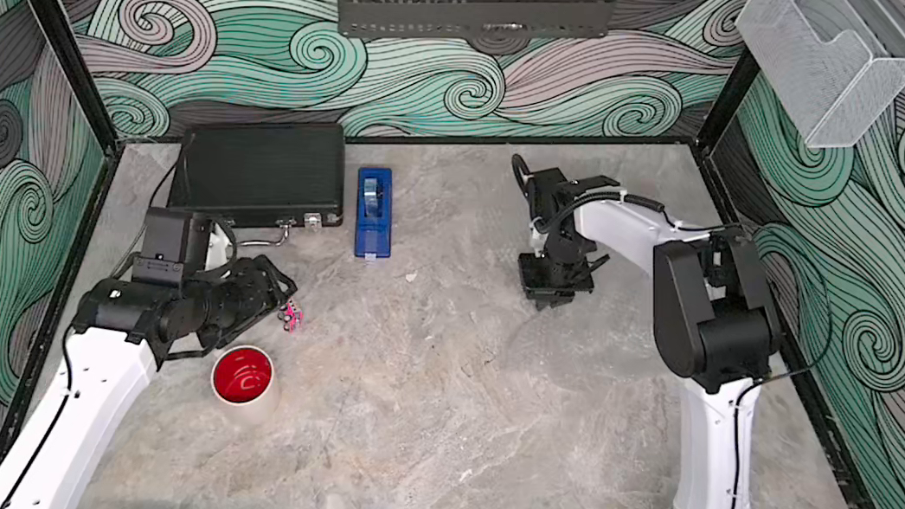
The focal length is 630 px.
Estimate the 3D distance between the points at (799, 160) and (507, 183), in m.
0.468
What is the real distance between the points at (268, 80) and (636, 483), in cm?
88.2
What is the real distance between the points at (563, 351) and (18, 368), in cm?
84.0
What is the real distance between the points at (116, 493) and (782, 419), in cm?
91.8
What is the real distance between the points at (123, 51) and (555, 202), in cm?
80.9
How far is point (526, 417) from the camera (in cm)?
88.4
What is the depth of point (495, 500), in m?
0.817
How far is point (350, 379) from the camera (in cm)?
92.2
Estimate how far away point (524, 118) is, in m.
1.243
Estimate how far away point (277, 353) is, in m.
0.952
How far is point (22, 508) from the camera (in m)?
0.415
